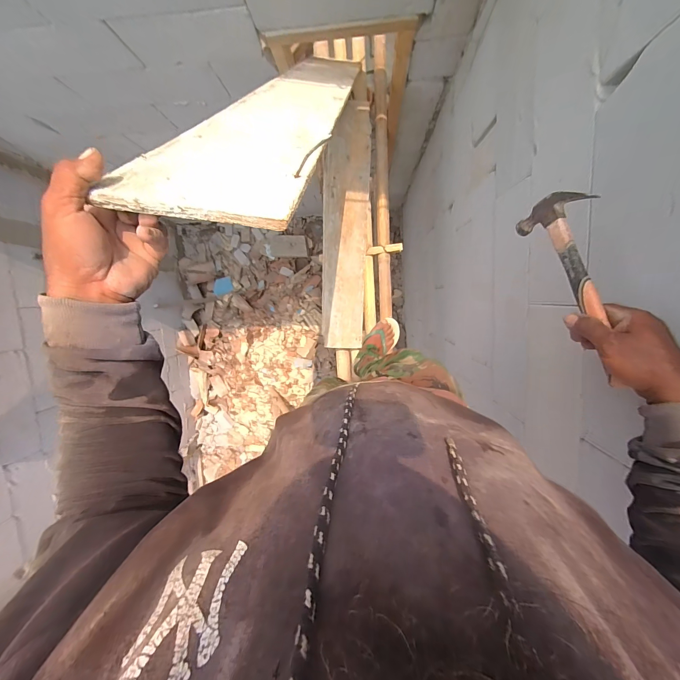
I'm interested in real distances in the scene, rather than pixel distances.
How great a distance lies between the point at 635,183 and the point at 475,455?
488 millimetres

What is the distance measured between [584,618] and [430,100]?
177.0 centimetres

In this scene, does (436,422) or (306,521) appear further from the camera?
(436,422)

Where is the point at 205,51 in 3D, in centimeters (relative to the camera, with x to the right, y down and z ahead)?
(-48.2, -103.3, 111.3)

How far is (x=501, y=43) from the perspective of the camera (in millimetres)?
844

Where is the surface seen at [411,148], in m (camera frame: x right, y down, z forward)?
(0.424, -1.147, 1.855)

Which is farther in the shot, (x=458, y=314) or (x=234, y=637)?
(x=458, y=314)

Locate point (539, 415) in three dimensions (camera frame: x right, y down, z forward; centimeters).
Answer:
(46.9, 17.8, 73.1)

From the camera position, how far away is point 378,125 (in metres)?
1.234

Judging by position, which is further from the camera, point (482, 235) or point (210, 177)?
point (482, 235)

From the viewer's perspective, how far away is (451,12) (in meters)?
0.962

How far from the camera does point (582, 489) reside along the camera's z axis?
1.923 ft

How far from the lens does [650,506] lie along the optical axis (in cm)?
35.1

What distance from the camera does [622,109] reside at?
1.539ft

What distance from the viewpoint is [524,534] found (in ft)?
0.647

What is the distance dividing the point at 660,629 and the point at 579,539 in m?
0.051

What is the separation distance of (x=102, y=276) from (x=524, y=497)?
41.1 cm

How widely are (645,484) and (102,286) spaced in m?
0.627

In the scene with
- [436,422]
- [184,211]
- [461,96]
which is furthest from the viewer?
[461,96]

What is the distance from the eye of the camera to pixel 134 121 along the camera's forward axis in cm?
152.6

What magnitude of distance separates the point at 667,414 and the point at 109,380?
58.9 cm

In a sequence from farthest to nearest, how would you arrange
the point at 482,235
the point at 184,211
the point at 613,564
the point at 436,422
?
the point at 482,235, the point at 436,422, the point at 184,211, the point at 613,564

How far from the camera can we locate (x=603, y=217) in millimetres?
514
